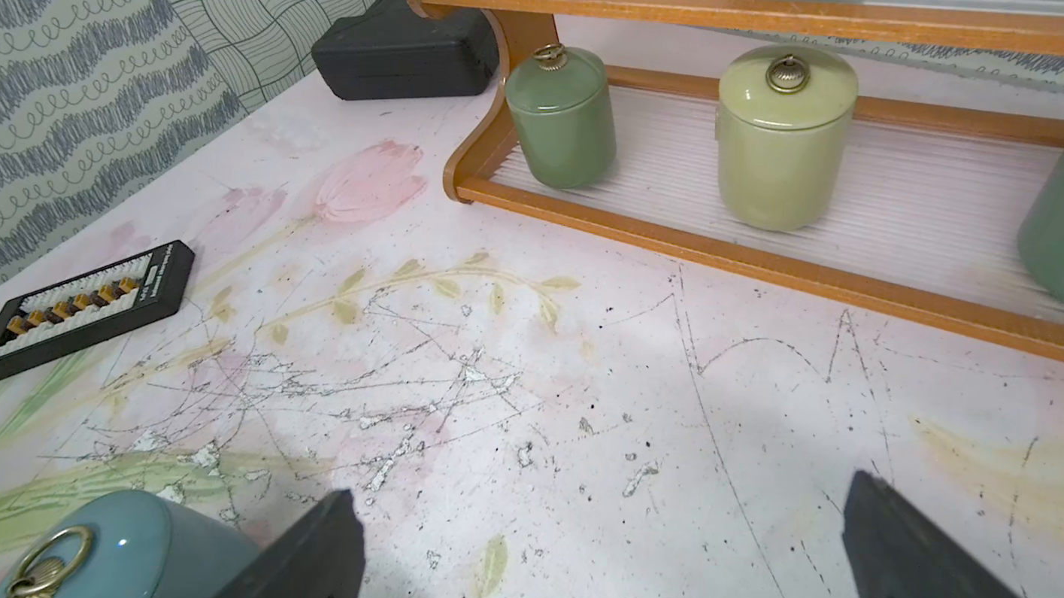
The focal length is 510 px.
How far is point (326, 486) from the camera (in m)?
0.297
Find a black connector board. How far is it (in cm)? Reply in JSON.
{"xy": [83, 308], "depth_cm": 40.4}
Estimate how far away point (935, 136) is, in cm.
38.4
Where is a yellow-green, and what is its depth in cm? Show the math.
Position in the image: (784, 141)
Opposite edges: (716, 122), (844, 151)
Size in pixels = sqrt((844 - 716)^2 + (151 - 122)^2) = 131 px
Real size ≈ 7.6 cm
Distance from the camera = focal length * real size / size in pixels = 510 * 7.6 / 131 = 29.6 cm
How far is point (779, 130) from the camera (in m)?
0.286
